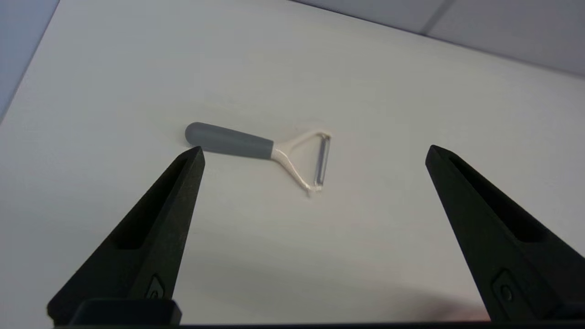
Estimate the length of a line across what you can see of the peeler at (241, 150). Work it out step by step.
Real size ≈ 13.8 cm
Edges: (190, 143), (326, 163)
Apparent size = √((326 − 190)² + (163 − 143)²) = 137 px
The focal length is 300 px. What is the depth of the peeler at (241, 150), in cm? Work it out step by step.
Depth = focal length × real size ÷ apparent size = 300 × 13.8 ÷ 137 = 30.2 cm
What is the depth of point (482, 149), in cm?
33.2
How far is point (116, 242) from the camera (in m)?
0.07
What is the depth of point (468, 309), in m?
0.29
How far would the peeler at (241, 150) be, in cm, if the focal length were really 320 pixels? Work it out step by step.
Depth = focal length × real size ÷ apparent size = 320 × 13.8 ÷ 137 = 32.2 cm
